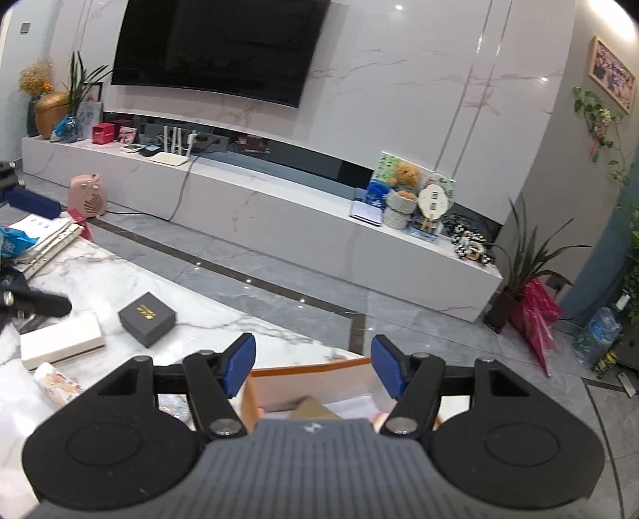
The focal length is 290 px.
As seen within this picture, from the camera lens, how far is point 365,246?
1314 millimetres

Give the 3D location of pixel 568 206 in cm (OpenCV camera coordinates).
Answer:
(143.2, -35.7, 120.4)

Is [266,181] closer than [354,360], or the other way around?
[354,360]

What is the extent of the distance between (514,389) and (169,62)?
171.7cm

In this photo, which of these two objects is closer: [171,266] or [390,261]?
[171,266]

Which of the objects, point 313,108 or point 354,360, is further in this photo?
point 313,108

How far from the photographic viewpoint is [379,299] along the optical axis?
138.3 cm

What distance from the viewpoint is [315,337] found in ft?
3.555

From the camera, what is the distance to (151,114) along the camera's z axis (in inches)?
54.82

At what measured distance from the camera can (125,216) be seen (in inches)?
54.13

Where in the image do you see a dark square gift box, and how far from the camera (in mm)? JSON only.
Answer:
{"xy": [147, 317], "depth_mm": 413}

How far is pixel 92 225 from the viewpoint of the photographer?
1.234 meters

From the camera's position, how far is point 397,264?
1328 millimetres

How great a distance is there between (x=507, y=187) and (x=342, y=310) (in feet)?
3.458

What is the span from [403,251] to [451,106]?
734 mm

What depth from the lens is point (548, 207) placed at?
124.8 centimetres

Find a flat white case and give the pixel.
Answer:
(60, 339)

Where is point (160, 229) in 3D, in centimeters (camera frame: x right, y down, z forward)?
(-77.7, -20.1, 136.5)

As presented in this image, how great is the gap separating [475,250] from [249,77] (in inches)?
52.61
